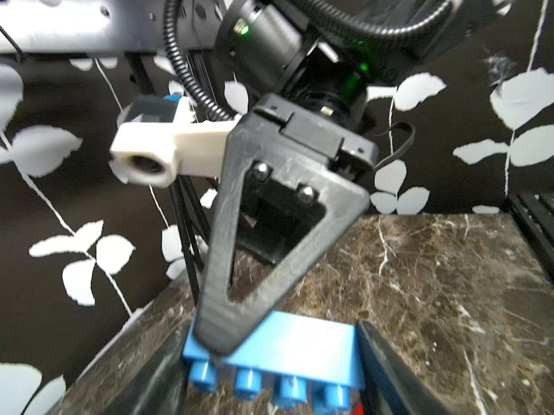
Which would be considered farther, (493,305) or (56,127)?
(56,127)

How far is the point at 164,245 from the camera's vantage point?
2.003 feet

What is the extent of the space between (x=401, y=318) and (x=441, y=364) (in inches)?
2.73

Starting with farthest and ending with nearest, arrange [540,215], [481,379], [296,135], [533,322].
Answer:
1. [540,215]
2. [533,322]
3. [481,379]
4. [296,135]

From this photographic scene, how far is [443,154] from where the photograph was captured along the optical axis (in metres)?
0.56

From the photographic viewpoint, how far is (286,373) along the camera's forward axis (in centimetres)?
8.0

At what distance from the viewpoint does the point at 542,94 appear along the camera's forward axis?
45.6 cm

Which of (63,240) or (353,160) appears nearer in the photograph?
(353,160)

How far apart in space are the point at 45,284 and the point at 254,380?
52.7 centimetres

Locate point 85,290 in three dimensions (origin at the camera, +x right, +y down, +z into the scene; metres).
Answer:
(-0.386, 0.157, 0.457)

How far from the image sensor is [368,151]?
4.23 inches

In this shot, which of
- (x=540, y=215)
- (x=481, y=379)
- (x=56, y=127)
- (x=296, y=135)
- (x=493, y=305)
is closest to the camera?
(x=296, y=135)

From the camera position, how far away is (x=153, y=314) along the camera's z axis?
51.5 centimetres

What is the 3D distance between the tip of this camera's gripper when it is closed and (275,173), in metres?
0.06

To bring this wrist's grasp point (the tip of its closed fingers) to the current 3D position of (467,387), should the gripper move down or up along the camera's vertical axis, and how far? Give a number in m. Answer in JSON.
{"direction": "down", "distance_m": 0.145}

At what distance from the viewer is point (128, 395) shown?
6.1cm

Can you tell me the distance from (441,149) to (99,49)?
26.27 inches

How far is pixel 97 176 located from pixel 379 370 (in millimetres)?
581

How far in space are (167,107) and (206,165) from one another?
0.128 feet

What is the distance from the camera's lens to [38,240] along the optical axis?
39.4 cm

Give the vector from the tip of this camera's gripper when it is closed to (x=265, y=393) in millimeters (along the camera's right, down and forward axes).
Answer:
(-12, 191, 230)

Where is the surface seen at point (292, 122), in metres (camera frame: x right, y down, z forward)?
(0.007, -0.037, 0.108)

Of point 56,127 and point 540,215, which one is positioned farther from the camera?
point 540,215

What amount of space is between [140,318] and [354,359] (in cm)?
57.4

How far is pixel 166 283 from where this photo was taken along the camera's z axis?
2.021 ft

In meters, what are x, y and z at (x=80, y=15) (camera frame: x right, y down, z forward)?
(-0.221, -0.202, 0.247)

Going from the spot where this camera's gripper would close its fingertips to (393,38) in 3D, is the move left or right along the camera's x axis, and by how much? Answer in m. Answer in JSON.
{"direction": "right", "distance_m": 0.066}
